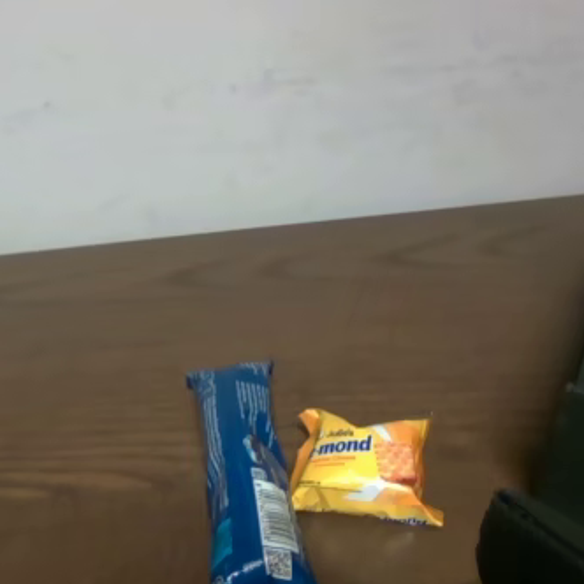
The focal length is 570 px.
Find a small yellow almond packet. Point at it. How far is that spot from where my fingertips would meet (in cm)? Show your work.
Where the fingertips would meet: pixel (206, 518), depth ≈ 9.5 cm
Small yellow almond packet: pixel (357, 470), depth ≈ 27.7 cm
Ahead = object depth − fingertip depth = 27.7 − 9.5 = 18.2 cm
Right of the fingertips ≈ 7.2 cm
Down from the fingertips ≈ 4.1 cm
Distance = √(ahead² + right² + down²) = √(18.2² + 7.2² + 4.1²) = 20.0 cm
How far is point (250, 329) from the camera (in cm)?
44.2
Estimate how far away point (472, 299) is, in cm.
44.5
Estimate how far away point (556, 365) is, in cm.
37.0
